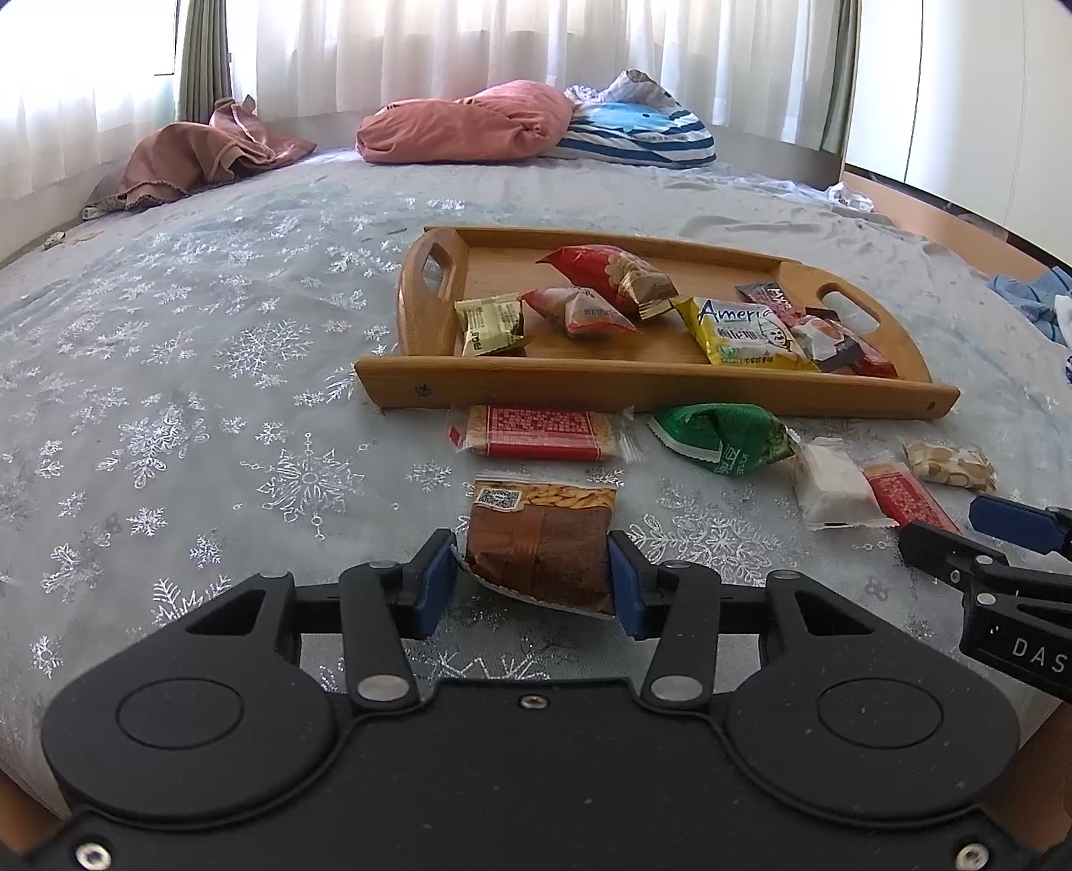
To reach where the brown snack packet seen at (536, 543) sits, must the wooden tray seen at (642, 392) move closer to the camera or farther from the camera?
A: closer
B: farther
A
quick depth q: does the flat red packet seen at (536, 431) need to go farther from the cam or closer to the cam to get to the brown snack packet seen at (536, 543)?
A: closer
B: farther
A
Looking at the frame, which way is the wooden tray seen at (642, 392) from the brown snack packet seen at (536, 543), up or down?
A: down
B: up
B
